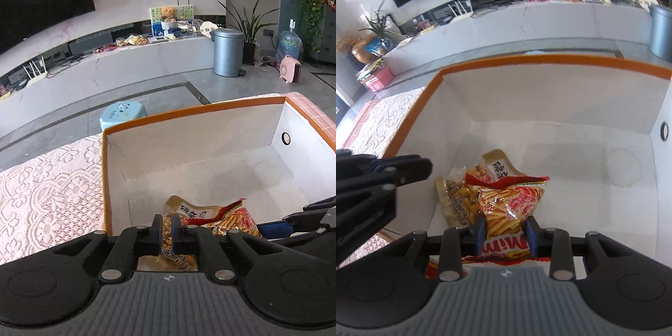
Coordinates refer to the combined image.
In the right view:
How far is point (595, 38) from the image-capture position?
109.4 centimetres

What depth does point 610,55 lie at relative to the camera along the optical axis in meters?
0.955

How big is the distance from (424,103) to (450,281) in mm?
215

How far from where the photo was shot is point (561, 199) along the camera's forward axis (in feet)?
0.706

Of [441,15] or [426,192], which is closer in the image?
[426,192]

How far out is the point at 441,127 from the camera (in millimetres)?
249

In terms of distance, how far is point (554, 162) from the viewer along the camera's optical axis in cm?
24.1

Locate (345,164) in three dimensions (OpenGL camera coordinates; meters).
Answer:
(-0.118, 0.004, -0.107)

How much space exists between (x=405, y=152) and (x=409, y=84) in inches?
64.08

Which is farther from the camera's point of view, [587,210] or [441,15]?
[441,15]

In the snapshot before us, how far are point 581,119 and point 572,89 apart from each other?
0.052 metres

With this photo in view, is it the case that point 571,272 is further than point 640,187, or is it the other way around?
point 640,187

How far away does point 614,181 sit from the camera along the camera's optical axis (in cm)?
20.5

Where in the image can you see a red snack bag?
(509,199)

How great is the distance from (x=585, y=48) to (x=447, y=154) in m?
1.281

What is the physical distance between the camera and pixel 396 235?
179 millimetres

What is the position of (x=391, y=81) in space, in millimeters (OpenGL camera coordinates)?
(-1220, 953, -1694)

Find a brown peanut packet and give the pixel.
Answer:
(458, 199)

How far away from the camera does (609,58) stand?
0.152 metres
